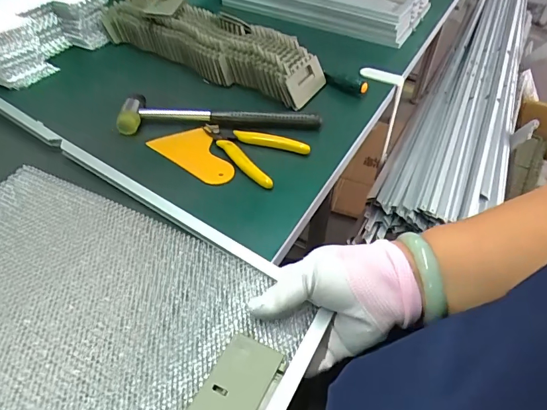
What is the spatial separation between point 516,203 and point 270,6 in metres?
0.587

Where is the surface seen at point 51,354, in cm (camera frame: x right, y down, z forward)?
(-15.9, 10.7, 30.1)

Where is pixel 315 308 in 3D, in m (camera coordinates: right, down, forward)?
(0.033, 0.082, 0.333)

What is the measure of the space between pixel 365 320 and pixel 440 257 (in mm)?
71

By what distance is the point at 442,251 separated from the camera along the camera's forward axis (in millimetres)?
307

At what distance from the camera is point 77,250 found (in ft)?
1.208

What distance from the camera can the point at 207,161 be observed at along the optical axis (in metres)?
0.458

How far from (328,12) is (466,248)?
0.513m

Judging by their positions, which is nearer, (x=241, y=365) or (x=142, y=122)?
(x=241, y=365)

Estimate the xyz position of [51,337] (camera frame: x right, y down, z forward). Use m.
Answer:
(-0.163, 0.098, 0.310)

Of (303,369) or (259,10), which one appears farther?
(259,10)

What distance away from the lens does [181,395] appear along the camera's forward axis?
28.9 centimetres

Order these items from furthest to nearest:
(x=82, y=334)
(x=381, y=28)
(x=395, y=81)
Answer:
(x=381, y=28) > (x=395, y=81) > (x=82, y=334)

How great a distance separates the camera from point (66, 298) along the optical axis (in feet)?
1.097

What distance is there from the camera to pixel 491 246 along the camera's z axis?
0.298m

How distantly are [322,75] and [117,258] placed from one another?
0.368 m

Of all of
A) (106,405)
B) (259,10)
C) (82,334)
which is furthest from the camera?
(259,10)

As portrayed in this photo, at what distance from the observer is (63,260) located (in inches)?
14.13

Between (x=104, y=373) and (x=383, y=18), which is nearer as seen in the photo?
(x=104, y=373)

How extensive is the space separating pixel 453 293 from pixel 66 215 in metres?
0.338

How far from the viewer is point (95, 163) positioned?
1.422ft

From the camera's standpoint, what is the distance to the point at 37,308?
0.326m

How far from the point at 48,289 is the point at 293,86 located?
35.2cm
